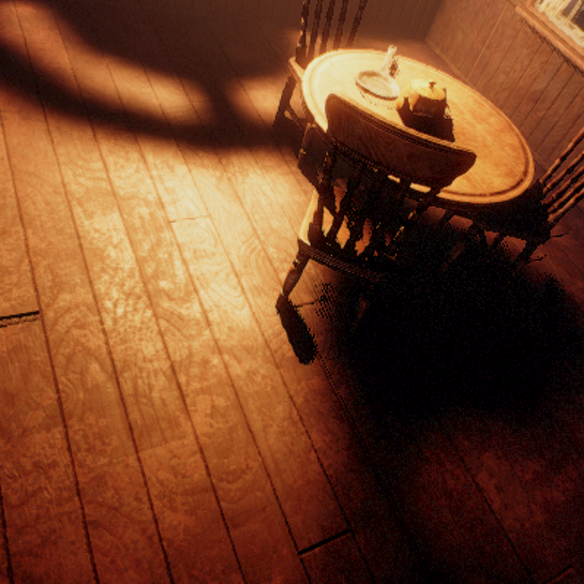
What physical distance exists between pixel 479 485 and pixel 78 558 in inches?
71.1

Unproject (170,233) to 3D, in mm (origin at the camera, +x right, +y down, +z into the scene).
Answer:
(-691, -321, 2817)

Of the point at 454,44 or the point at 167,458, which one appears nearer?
the point at 167,458

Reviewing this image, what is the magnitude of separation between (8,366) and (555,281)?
11.5ft

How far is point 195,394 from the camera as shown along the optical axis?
2.19 metres

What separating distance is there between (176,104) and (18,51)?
3.56 feet

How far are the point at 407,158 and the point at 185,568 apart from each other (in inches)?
69.1

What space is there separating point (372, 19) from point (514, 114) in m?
1.84

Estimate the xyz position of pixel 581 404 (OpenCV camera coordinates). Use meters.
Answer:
(1.79, 0.70, 2.71)

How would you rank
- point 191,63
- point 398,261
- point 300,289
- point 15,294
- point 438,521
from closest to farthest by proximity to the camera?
point 438,521
point 15,294
point 300,289
point 398,261
point 191,63

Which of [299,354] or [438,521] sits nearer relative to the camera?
[438,521]

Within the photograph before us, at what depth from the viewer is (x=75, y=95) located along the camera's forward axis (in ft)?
11.2

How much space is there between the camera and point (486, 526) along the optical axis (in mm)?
2076

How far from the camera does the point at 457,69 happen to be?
5.34 metres

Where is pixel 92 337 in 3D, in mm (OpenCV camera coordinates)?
(-932, 227, 2270)

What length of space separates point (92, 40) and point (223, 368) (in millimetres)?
3007

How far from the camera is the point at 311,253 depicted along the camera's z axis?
2270 mm

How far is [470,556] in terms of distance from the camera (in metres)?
1.95

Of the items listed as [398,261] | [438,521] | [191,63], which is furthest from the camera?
[191,63]

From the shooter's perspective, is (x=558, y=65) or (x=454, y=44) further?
(x=454, y=44)

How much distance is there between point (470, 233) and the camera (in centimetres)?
287

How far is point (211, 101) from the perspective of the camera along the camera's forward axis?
3793 mm

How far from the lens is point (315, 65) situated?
9.12 ft
